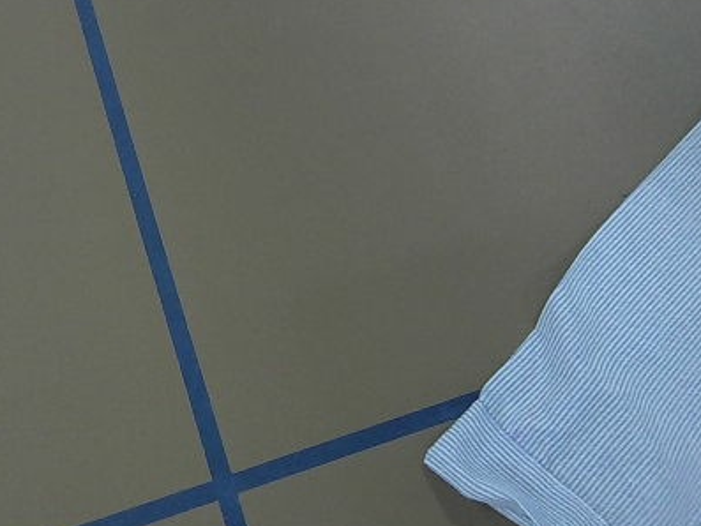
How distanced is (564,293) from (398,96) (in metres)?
0.145

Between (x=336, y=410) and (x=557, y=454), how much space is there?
111 millimetres

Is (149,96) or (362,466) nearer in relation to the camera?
(362,466)

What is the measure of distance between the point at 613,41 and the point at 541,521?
0.924 ft

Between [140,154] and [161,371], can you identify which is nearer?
[161,371]

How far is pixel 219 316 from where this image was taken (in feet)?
1.410

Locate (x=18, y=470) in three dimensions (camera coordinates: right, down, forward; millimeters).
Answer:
(-164, 103, 399)

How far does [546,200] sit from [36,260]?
0.922ft

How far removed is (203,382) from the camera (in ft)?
1.376

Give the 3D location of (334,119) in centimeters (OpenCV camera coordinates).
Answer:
(-0.9, -8.2, 46.9)

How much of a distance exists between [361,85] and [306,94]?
3.2 cm

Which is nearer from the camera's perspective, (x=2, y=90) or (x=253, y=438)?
(x=253, y=438)

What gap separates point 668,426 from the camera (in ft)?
1.401

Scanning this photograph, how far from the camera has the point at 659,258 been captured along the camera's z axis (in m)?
0.458

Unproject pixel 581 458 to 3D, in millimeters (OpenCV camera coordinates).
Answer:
(114, 96, 417)

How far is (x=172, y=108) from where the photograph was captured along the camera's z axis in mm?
463

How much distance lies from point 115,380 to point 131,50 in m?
0.193

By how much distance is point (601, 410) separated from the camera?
418 millimetres

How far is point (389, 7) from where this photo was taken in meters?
0.493

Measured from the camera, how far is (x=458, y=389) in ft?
1.412

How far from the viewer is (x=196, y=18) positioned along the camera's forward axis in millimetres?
481
